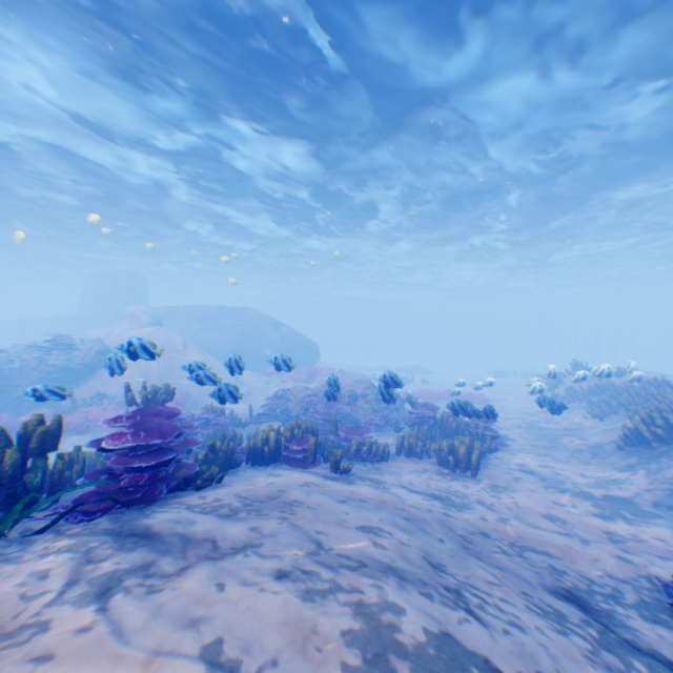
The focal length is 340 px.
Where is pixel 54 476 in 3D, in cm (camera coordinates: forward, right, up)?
(459, -385, -191)

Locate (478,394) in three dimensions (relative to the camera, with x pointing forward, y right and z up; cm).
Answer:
(1919, 812, -333)

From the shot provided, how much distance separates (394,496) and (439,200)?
20.5 m

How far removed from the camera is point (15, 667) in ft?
5.71

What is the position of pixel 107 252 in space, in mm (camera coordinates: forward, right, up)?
(36156, -24575, 8983)

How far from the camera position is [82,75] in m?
12.0

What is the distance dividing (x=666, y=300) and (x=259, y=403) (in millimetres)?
83900

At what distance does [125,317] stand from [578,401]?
28.6 m

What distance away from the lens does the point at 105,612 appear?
84.0 inches

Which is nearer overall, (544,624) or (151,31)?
(544,624)

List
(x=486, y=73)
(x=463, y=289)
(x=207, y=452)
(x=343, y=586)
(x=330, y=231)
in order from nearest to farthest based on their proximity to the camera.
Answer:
(x=343, y=586), (x=207, y=452), (x=486, y=73), (x=330, y=231), (x=463, y=289)

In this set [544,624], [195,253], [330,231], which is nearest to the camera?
[544,624]

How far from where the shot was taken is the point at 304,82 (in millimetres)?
12172

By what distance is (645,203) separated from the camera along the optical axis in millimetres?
21906

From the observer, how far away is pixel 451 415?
11.5 meters

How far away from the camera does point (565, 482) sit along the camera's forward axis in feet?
26.8

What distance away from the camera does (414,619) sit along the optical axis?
2.35 m

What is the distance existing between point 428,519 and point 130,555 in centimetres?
399

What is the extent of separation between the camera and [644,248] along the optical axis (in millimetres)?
31828

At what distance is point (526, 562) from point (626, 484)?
5367 millimetres

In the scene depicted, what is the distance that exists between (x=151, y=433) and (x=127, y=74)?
13675 millimetres

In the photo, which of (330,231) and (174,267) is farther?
(174,267)

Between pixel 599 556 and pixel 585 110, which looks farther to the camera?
pixel 585 110
